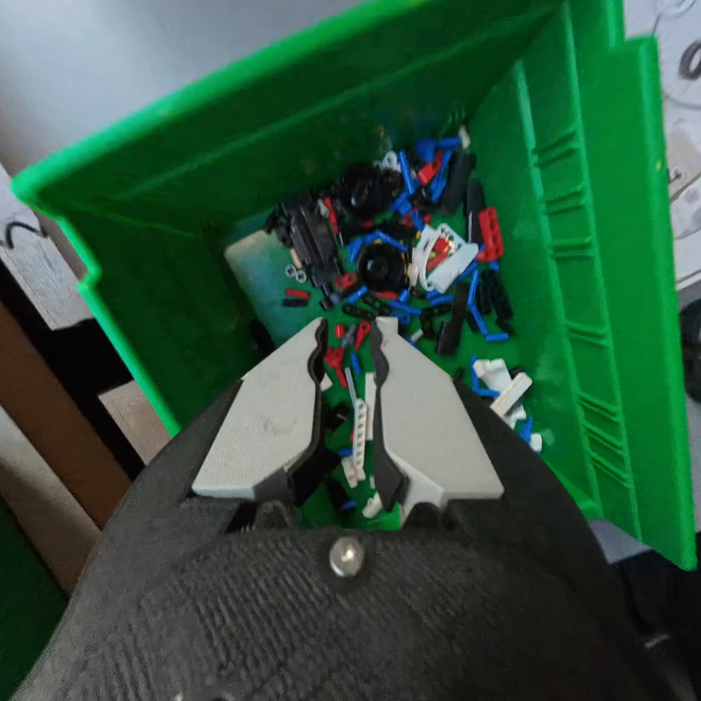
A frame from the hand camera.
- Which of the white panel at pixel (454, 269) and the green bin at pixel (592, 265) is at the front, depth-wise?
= green bin
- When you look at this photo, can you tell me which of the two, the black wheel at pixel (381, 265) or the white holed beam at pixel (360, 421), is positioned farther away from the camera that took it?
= white holed beam
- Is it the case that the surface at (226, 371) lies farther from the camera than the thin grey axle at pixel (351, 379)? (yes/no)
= No.
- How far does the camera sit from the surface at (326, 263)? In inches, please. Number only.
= 8
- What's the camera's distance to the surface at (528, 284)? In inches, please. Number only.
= 7
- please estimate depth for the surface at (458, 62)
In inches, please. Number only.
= 5
